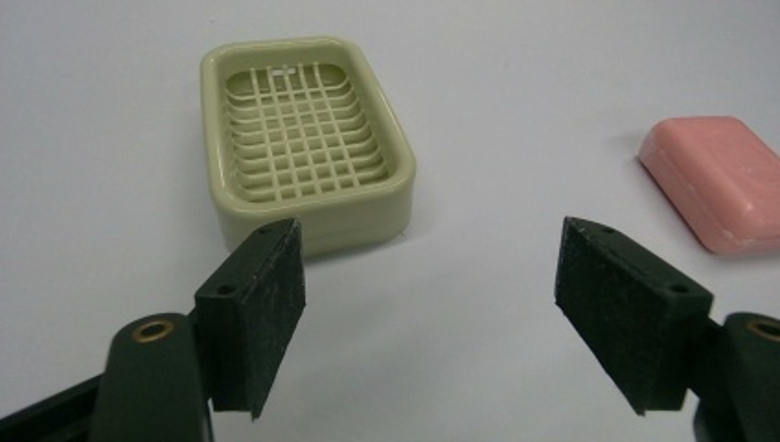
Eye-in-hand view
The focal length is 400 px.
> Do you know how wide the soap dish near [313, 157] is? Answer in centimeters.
approximately 8.4 centimeters
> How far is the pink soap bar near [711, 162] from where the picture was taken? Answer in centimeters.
approximately 19.6 centimeters
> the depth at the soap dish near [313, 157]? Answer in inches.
approximately 7.6 inches
